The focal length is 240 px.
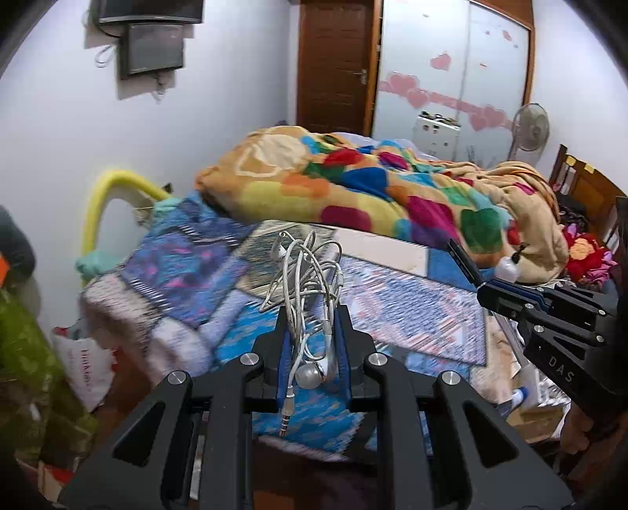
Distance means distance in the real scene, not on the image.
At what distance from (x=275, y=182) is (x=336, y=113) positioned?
231.5 cm

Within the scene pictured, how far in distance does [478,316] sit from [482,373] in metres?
0.12

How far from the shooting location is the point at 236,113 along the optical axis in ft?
5.38

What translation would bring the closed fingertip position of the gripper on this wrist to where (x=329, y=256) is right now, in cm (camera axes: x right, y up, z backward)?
(3.0, 2.9, -36.6)

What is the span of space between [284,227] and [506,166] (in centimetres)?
92.0

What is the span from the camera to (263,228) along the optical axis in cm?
57.4

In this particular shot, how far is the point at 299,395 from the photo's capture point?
1.067ft

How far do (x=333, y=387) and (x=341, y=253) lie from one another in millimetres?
272

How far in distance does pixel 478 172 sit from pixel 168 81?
5.426ft

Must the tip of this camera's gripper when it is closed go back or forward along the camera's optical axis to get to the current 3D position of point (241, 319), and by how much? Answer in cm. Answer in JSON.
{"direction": "forward", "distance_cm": 24.5}

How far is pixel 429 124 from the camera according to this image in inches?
59.28

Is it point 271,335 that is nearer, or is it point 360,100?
point 271,335

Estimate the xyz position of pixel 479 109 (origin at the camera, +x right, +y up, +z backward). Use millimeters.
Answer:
(1511, 1315, -1520)

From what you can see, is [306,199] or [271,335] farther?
[306,199]

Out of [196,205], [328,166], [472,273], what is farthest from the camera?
[328,166]

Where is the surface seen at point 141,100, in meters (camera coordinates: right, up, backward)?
(-0.863, 0.765, -0.787)

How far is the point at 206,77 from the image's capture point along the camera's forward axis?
45.58 inches

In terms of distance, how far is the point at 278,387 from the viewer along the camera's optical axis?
0.239ft

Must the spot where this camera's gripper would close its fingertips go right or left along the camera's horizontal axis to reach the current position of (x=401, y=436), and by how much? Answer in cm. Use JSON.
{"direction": "right", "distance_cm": 2.3}

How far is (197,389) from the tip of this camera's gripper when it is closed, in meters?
0.08

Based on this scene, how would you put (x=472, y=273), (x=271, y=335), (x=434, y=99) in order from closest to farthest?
(x=271, y=335), (x=472, y=273), (x=434, y=99)

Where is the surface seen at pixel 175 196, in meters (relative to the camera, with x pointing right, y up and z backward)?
(-0.859, 0.353, -1.287)

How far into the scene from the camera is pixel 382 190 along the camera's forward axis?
0.64 meters

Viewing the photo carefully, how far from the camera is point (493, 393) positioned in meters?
0.27

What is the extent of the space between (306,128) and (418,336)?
9.387 ft

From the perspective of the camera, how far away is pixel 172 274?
1.304 ft

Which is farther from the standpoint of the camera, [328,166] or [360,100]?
[360,100]
